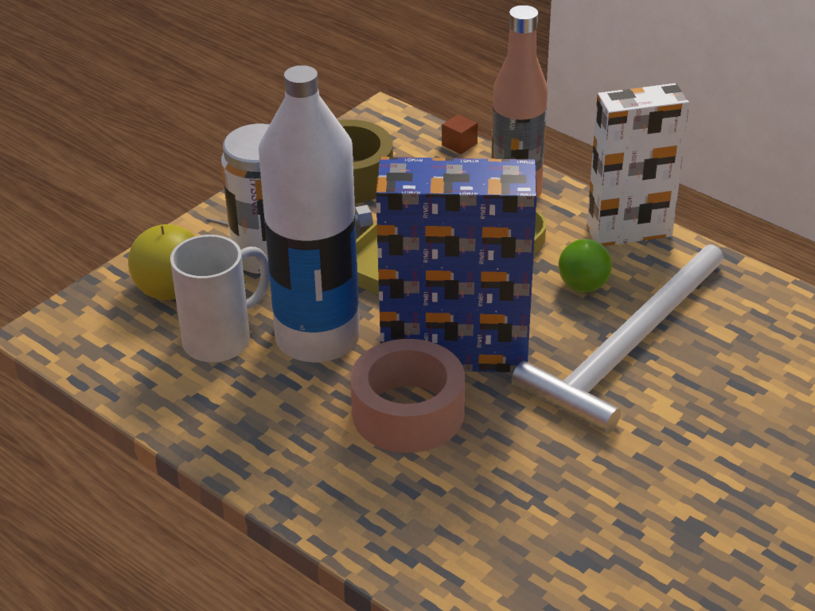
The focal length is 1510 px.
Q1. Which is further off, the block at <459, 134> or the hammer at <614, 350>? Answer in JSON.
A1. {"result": "block"}

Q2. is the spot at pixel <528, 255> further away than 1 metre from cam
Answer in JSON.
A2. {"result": true}

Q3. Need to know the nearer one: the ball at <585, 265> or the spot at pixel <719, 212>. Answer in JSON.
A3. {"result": "ball at <585, 265>"}

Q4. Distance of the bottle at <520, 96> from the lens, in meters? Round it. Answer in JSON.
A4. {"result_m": 1.6}

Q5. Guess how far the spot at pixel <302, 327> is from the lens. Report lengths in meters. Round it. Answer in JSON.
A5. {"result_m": 1.5}

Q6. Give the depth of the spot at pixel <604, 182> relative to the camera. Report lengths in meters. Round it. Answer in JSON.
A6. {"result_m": 1.6}

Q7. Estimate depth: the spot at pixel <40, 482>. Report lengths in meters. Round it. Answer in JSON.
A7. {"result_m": 2.7}

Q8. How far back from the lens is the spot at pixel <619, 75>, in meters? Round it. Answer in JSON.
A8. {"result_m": 3.3}

